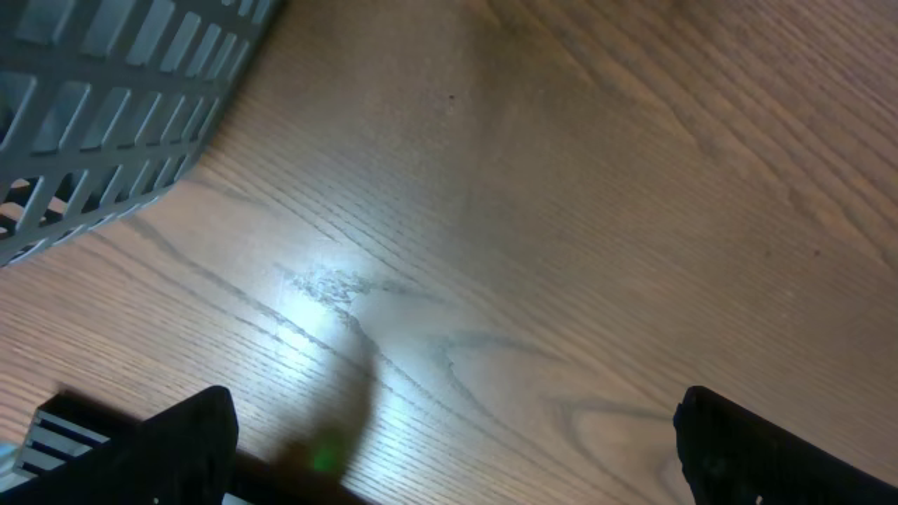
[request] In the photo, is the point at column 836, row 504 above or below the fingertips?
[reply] Below
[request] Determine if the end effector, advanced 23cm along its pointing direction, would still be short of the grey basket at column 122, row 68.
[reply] No
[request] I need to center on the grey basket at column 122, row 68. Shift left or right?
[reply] Left
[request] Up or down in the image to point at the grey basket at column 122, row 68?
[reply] Up
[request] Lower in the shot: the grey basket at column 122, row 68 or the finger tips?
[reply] The finger tips
